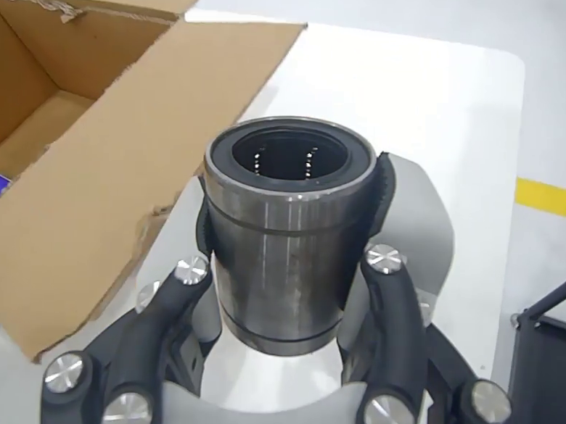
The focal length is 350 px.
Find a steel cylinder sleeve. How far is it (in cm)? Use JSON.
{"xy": [290, 188], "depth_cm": 8.8}
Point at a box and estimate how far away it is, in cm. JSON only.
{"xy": [71, 75], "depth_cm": 45.2}
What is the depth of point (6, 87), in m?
0.450
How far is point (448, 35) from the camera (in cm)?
148.6
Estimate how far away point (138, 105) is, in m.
0.226
